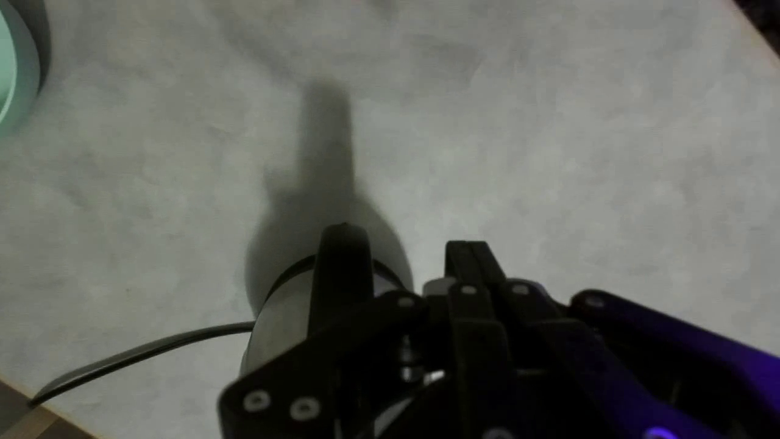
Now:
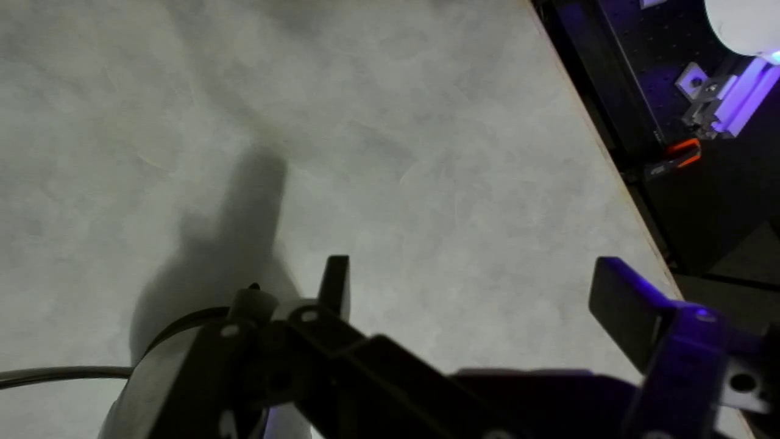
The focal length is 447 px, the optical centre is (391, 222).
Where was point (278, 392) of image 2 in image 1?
on the gripper
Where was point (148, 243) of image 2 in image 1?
[241, 205]
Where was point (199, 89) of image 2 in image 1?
[247, 42]
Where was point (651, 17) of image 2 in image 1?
out of view
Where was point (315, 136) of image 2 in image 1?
[370, 61]
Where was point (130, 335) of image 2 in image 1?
[247, 293]
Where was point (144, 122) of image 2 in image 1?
[206, 90]
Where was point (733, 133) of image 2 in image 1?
out of view
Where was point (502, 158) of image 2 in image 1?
[582, 31]
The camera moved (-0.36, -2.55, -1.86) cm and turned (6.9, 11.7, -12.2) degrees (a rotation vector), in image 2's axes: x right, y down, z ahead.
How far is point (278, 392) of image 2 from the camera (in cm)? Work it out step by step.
Match in image 1: it moves with the camera, so can't triangulate
Depth ≈ 11.3 cm
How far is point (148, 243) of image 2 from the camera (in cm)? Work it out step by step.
Match in image 1: (241, 205)
Lens distortion: small
Without the rotation = (241, 205) rotated by (-6.9, -11.7, 12.2) degrees = (133, 215)
Disparity in y = 215 - 243 = -28 px
Pixels from centre = 215 - 222 = -7 px
Depth = (focal length · move down - pixels from centre · move ahead) / disparity = (447 · (-2.55) - (-7) · (-1.86)) / (-28) = (-1139.85 - 13.02) / (-28) = -1152.87 / (-28) = 41.2 cm
